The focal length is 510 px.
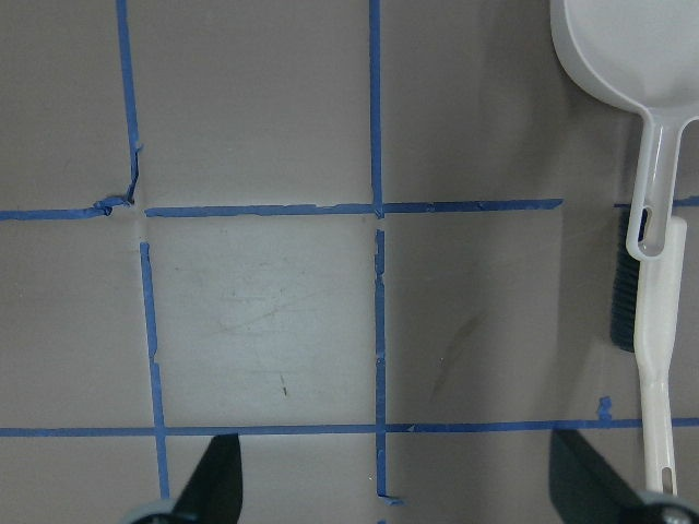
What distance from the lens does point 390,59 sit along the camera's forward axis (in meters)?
0.49

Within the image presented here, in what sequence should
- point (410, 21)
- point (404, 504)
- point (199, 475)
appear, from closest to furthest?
1. point (199, 475)
2. point (410, 21)
3. point (404, 504)

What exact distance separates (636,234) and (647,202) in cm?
3.6

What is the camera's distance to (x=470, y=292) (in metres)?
0.53

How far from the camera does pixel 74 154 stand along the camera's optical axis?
50.3cm

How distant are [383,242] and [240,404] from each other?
233mm

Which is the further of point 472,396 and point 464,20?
point 472,396

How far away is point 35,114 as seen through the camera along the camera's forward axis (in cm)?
49.6

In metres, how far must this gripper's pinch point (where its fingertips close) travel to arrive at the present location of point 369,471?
0.44

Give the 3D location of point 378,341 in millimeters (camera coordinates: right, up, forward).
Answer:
(27, -82, 535)

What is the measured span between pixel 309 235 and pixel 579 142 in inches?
11.17

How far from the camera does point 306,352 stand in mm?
537

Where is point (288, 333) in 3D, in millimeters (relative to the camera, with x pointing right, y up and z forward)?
(-67, -73, 534)

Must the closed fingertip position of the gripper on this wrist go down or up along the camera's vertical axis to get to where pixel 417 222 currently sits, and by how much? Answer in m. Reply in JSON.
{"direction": "up", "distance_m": 0.100}

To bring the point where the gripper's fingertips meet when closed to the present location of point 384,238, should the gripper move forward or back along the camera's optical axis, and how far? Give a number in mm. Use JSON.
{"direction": "forward", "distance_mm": 357}

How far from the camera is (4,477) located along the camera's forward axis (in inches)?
22.14

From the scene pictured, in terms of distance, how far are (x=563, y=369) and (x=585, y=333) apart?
4.5 centimetres

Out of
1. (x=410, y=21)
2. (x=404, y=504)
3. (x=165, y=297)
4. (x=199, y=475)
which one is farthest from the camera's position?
(x=404, y=504)

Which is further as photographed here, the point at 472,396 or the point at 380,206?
the point at 472,396

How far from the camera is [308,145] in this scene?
501 millimetres

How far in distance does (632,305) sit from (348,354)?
290 mm

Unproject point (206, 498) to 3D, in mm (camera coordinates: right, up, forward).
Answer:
(-32, -52, 112)

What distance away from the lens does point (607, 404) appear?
0.55 m

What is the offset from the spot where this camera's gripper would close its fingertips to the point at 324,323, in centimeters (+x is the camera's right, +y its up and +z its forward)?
(-4.1, -0.5, 37.2)

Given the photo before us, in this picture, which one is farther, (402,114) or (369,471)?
(369,471)

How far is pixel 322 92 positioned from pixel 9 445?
0.51 meters

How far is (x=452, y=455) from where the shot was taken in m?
0.56
